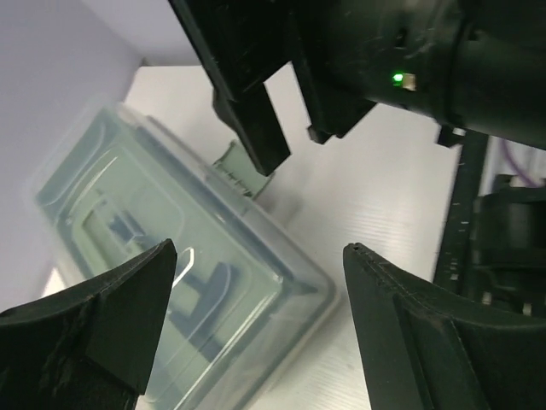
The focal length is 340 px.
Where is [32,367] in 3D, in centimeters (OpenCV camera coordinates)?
(-4.5, 3.0, 6.2)

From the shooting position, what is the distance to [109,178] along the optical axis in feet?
1.40

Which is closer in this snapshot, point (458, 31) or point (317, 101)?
point (458, 31)

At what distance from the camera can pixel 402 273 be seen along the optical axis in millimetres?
104

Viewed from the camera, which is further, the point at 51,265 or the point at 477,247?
the point at 51,265

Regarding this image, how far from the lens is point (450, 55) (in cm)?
10.4

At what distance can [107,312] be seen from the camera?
0.09 m

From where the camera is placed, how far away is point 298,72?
0.15 metres

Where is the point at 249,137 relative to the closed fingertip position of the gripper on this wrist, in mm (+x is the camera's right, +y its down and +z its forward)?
(-6, -54, 17)

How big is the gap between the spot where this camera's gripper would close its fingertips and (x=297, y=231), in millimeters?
359

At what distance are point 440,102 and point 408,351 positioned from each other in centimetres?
8.3

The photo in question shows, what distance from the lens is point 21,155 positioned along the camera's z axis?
624 mm

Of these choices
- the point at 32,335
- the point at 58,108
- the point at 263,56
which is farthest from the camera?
the point at 58,108

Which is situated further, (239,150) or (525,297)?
(239,150)

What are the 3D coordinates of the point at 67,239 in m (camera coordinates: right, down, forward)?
(-0.263, 0.038, 0.419)

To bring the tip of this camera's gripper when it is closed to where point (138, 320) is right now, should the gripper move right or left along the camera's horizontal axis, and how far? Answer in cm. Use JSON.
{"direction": "left", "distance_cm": 3.9}

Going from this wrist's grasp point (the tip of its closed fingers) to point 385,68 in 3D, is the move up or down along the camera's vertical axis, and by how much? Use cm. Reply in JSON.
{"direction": "up", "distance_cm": 7.1}

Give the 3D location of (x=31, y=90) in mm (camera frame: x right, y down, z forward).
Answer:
(-456, -223, 619)

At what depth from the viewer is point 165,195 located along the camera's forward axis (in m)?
0.38

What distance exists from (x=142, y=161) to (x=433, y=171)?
0.38m

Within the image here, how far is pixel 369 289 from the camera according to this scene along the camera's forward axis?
113mm

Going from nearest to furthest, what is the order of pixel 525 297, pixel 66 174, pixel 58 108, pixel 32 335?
pixel 32 335 < pixel 525 297 < pixel 66 174 < pixel 58 108

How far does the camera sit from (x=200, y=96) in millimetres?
679

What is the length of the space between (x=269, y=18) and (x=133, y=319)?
124 millimetres

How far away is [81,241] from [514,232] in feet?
1.51

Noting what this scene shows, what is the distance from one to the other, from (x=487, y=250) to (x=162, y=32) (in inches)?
27.93

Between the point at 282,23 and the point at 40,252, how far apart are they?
758 millimetres
